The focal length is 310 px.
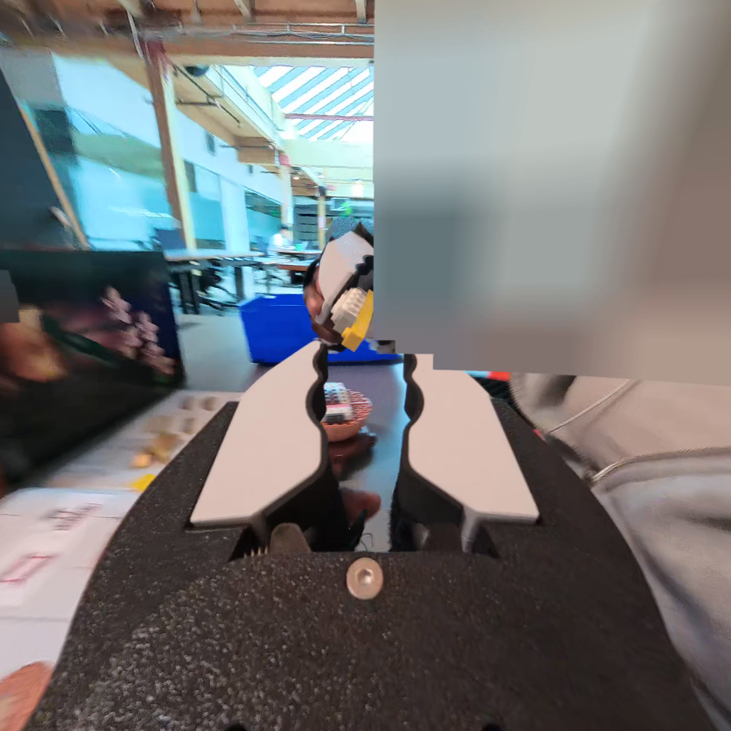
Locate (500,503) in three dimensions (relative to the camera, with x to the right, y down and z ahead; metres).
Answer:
(0.028, 0.029, 0.064)

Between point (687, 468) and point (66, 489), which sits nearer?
point (687, 468)

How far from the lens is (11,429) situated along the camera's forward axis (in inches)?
9.92

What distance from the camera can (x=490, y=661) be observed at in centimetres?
4.1

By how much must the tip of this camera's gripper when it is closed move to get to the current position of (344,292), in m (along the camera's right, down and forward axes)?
(-0.011, -0.030, 0.019)

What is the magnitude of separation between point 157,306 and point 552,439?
18.69 inches

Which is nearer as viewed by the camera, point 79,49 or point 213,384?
point 213,384

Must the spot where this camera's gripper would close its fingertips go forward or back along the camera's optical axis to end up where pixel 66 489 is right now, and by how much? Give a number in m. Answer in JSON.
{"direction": "forward", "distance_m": 0.109}

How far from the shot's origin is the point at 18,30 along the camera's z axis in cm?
337.3

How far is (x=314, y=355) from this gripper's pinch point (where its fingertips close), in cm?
3.6

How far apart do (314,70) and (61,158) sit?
3.678 metres

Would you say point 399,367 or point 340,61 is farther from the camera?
point 340,61

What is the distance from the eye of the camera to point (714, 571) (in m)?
0.131

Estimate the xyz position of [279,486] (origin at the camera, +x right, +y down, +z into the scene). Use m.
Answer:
(-0.019, 0.027, 0.069)

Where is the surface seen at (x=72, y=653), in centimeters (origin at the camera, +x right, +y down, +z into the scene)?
(-4.4, 4.3, 4.6)

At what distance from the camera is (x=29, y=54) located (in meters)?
3.474

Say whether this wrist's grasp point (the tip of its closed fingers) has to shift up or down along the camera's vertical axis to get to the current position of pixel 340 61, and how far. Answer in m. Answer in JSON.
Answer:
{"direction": "up", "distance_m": 3.477}

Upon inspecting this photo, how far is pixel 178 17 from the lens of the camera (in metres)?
3.395

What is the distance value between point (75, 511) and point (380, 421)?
0.283 meters

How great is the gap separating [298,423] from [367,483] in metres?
0.215

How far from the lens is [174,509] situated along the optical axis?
0.212ft

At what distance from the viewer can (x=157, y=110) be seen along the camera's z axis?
3.708m

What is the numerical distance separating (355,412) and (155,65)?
17.697 ft

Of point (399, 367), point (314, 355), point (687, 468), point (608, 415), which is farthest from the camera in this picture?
point (399, 367)

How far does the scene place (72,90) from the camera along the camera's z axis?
3.694m

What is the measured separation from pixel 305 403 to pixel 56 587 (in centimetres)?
22.7

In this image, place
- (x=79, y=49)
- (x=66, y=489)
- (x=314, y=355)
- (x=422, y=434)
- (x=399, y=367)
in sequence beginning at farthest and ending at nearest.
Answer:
(x=79, y=49), (x=399, y=367), (x=66, y=489), (x=314, y=355), (x=422, y=434)
